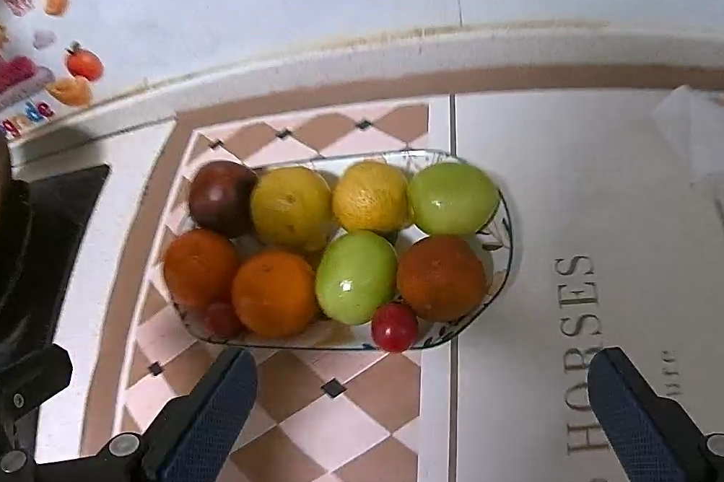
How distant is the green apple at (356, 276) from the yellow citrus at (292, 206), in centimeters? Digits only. 7.1
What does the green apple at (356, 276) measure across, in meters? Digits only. 0.051
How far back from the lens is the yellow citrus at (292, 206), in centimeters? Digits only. 29.6
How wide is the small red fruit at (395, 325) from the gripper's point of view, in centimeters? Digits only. 2.8
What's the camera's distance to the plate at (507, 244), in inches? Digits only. 11.6
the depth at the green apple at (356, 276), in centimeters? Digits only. 26.7
